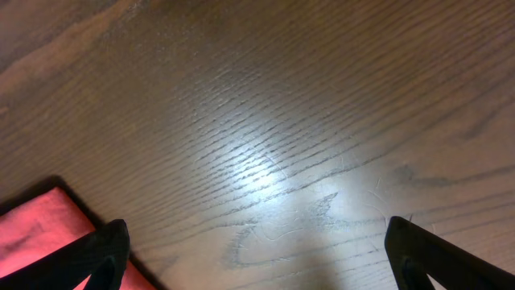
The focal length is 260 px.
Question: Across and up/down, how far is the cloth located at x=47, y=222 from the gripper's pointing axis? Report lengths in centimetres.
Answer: The gripper should go 18.1 centimetres to the left and 8.4 centimetres down.

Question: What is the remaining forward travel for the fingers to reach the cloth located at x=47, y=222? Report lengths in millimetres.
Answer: Close to 102 millimetres.

